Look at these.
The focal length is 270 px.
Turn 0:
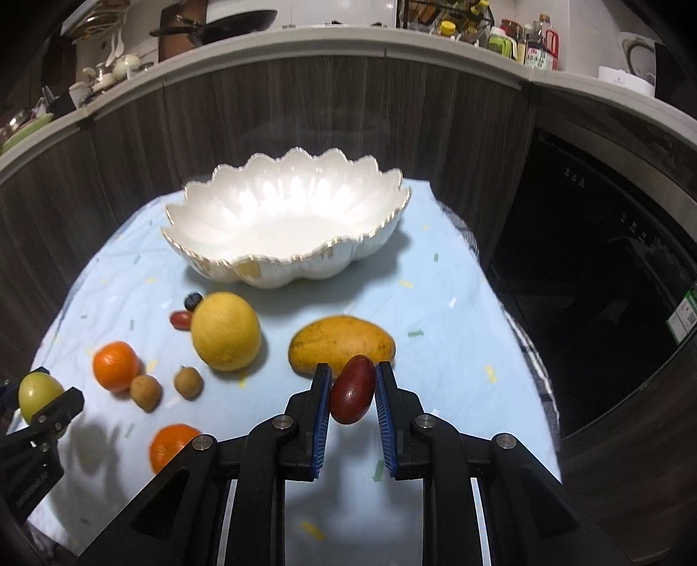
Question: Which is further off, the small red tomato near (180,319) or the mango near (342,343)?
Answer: The small red tomato, it's more distant.

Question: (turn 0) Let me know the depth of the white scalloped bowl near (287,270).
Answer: 20.3 cm.

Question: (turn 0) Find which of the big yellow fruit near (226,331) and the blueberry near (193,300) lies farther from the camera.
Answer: The blueberry, it's more distant.

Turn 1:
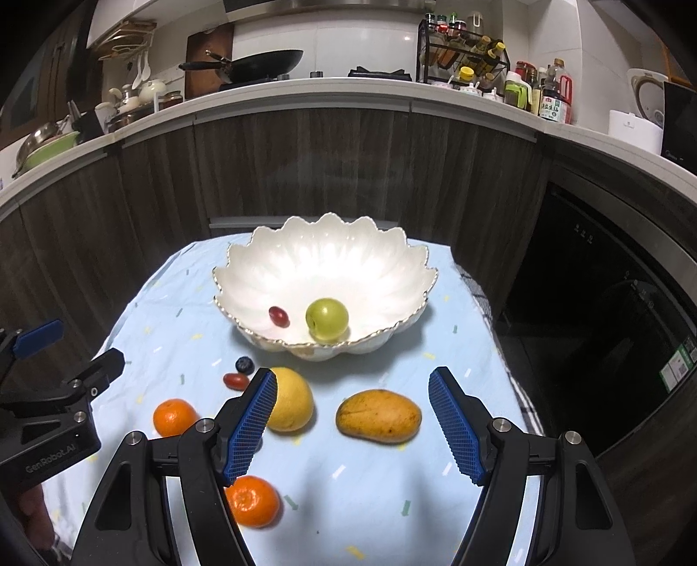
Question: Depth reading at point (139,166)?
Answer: It's about 60.1 cm away.

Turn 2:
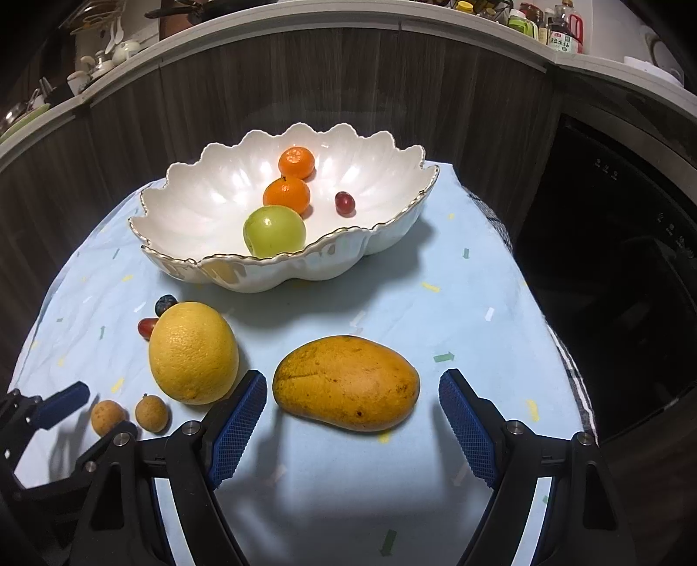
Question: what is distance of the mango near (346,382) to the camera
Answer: Approximately 11.7 cm.

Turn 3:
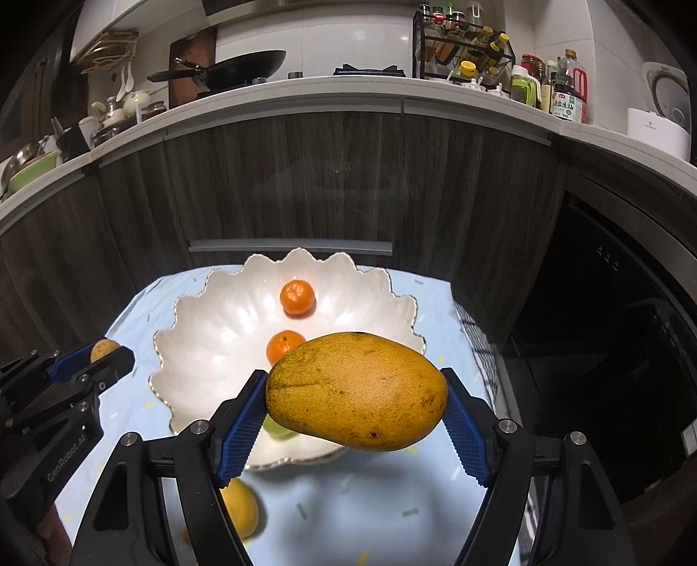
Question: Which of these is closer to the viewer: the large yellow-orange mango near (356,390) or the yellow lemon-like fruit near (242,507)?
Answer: The large yellow-orange mango is the nearer one.

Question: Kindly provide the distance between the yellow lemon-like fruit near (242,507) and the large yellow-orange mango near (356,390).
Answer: Straight line: 15.3 cm.

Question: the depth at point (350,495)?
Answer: Roughly 18.3 cm.

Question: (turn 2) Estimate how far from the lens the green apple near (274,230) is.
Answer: It's 17.6 cm away.

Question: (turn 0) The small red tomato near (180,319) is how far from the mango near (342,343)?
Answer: approx 15.4 cm

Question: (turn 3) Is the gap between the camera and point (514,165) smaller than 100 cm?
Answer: yes

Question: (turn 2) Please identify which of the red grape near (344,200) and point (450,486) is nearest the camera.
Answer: Point (450,486) is closer.

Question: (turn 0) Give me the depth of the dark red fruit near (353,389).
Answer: Its depth is about 10.1 cm.

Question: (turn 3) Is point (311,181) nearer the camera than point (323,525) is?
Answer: no

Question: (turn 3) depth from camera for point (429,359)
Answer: Roughly 29.6 cm from the viewpoint.

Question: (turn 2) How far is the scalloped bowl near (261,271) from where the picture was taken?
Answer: The scalloped bowl near (261,271) sits about 14.0 cm away.

